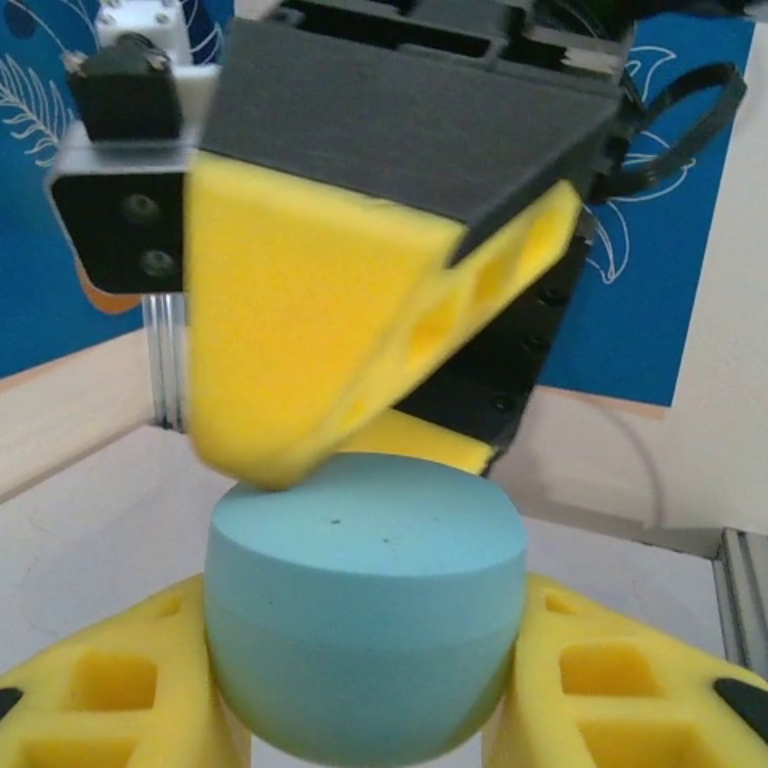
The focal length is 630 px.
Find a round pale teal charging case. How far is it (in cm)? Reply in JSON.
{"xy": [364, 616], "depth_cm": 6.1}
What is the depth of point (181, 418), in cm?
92.5
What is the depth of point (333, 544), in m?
0.066
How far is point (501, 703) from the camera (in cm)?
7.0
